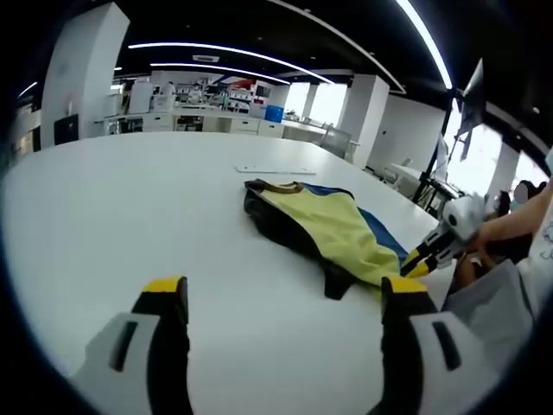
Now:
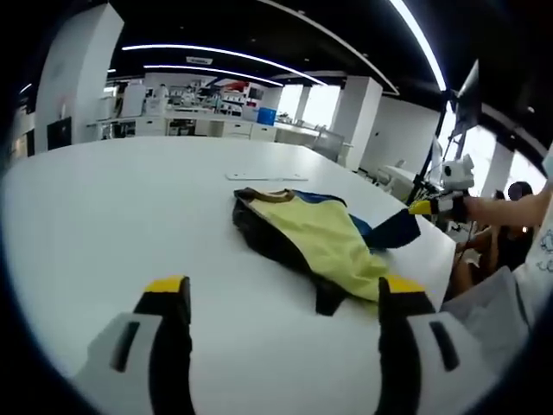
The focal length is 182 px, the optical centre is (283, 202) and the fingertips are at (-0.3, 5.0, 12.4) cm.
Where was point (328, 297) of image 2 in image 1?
[337, 282]
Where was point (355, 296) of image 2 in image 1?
[363, 282]
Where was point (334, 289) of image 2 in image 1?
[342, 273]
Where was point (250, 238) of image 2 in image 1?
[260, 225]
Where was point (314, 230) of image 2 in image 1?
[323, 219]
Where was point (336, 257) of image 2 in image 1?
[344, 243]
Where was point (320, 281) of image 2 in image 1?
[328, 265]
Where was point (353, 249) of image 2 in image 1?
[361, 237]
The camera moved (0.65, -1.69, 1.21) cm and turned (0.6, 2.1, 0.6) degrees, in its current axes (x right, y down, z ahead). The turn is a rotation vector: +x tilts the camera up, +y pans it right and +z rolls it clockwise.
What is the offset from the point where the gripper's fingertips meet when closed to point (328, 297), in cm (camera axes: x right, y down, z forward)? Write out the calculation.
In image 1: (337, 282)
Lens distortion: too large to triangulate
Depth ≈ 22.4 cm
Right of the camera ≈ 6.4 cm
Down from the camera ≈ 13.4 cm
From the fingertips = (right, down, depth) - fingertips = (6.4, 13.4, 22.4) - (-0.3, 5.0, 12.4) = (6.7, 8.4, 10.0) cm
If I closed now, would that point be between the fingertips? no
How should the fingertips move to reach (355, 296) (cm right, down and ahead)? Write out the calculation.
In image 1: (363, 282)
Lens distortion: too large to triangulate
Depth ≈ 23.8 cm
Right of the camera ≈ 11.2 cm
Down from the camera ≈ 14.6 cm
From the fingertips = (right, down, depth) - fingertips = (11.2, 14.6, 23.8) - (-0.3, 5.0, 12.4) = (11.5, 9.6, 11.4) cm
If I closed now, would that point be between the fingertips? no
